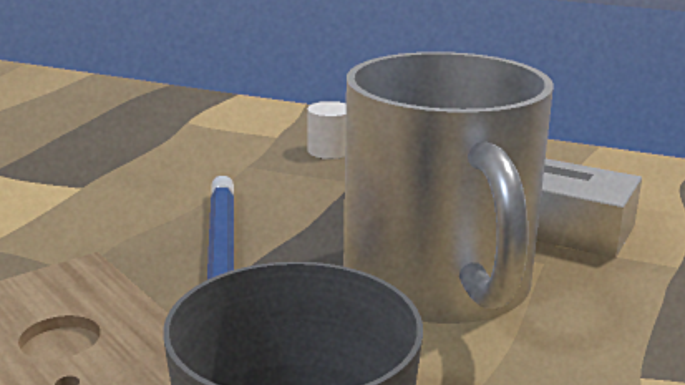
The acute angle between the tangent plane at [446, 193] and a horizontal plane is 90 degrees.
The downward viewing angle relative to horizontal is 24 degrees.
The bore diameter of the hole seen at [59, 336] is 0.027 m.
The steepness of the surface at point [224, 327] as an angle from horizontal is 85 degrees.
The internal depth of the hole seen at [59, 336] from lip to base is 0.005 m.
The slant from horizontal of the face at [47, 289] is 0 degrees.
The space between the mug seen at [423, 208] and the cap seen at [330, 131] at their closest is 0.096 m.
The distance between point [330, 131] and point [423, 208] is 0.171 m.
